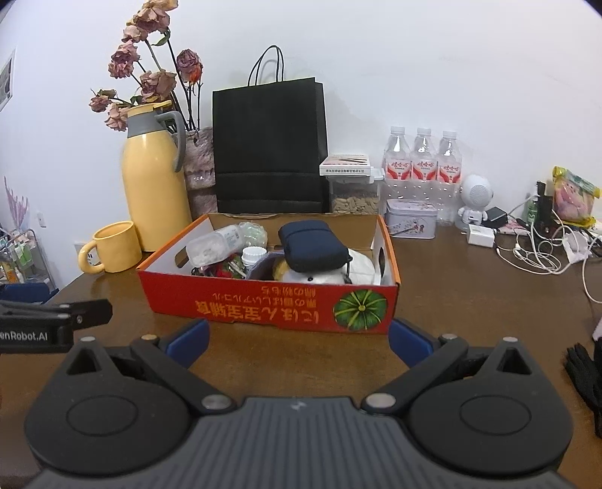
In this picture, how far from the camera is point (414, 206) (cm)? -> About 54.5 cm.
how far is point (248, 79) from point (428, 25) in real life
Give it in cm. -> My estimate is 47.4 cm.
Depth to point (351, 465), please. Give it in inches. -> Point (351, 465) sits about 1.4 in away.
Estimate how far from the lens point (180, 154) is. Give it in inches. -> Depth: 19.3 in.
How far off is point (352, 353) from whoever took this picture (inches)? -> I'd estimate 11.3 in.
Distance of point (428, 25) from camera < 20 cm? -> No
